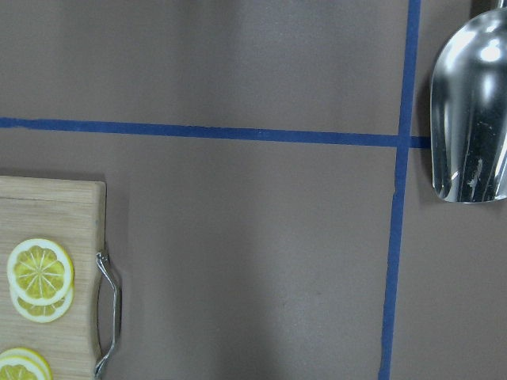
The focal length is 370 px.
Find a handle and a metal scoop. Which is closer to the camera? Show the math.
Handle: at (103, 257), depth ≈ 33.1 cm
Metal scoop: at (469, 81), depth ≈ 28.7 cm
Depths: 28.7 < 33.1
Closer to the camera: metal scoop
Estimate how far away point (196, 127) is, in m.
0.33
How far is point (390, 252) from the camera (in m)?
0.32
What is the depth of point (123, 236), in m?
0.34
